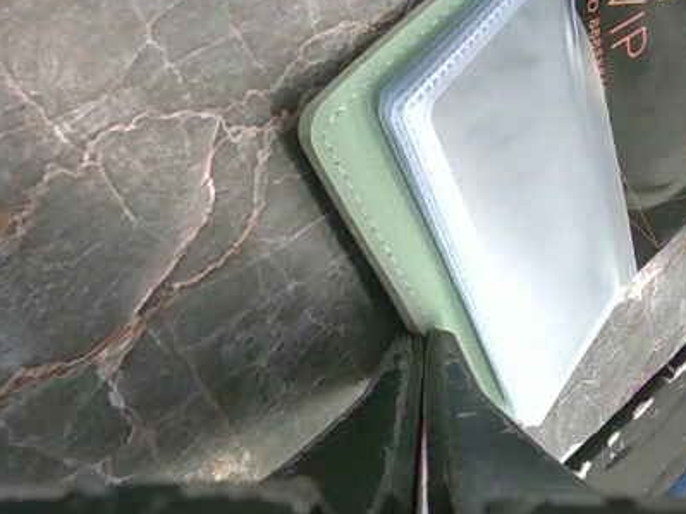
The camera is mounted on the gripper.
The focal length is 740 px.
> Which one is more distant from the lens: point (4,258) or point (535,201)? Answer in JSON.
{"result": "point (535,201)"}
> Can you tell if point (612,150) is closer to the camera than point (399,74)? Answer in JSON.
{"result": false}
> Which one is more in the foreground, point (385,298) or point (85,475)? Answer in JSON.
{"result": "point (85,475)"}
